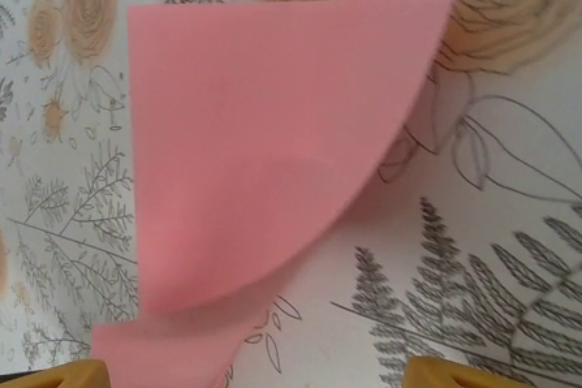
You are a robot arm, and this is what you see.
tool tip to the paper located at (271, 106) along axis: 5 cm.
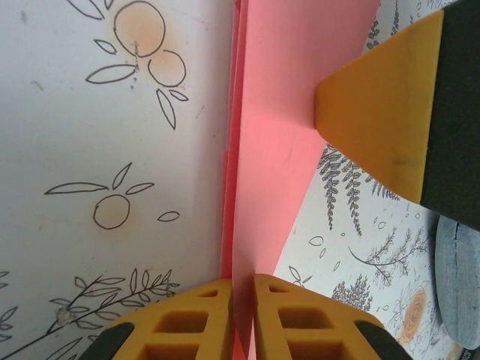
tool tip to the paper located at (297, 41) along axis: 3 cm.
